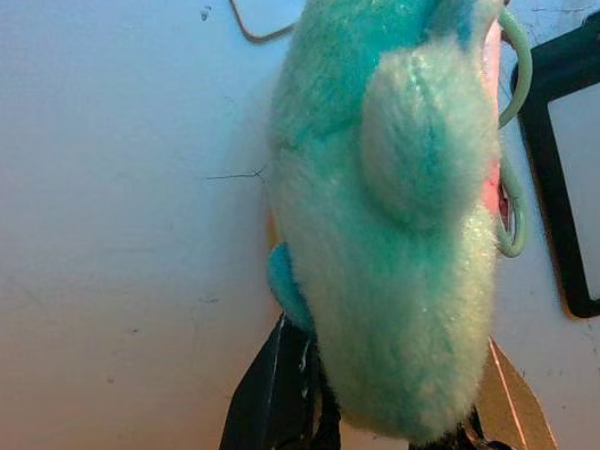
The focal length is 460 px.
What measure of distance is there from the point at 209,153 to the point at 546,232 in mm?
109

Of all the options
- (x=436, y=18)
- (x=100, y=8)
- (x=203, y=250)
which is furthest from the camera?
(x=203, y=250)

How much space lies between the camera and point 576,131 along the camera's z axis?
13.8 cm

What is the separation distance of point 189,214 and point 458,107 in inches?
4.06

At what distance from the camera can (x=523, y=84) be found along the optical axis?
0.132 meters

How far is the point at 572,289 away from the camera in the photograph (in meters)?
0.151

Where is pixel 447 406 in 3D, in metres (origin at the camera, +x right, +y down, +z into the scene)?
(0.019, 0.024, 0.059)

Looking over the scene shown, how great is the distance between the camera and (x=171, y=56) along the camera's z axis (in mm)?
129

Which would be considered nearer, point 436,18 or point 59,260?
point 436,18

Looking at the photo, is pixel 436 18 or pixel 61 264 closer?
pixel 436 18

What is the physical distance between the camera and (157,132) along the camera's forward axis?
135 mm

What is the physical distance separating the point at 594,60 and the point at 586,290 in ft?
0.240

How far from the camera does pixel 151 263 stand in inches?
5.79

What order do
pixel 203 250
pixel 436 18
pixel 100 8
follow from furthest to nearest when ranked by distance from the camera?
pixel 203 250 > pixel 100 8 > pixel 436 18

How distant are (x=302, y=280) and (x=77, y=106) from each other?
3.94 inches

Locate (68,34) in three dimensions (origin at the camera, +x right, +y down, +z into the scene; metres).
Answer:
(-0.061, -0.050, 0.126)

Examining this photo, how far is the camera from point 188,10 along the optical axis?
0.126 m

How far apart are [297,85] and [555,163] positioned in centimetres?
10.9

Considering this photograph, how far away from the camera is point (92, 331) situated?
0.153 meters

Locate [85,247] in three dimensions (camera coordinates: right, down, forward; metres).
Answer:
(-0.065, 0.007, 0.144)

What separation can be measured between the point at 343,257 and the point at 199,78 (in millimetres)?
92

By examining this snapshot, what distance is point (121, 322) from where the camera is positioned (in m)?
0.152
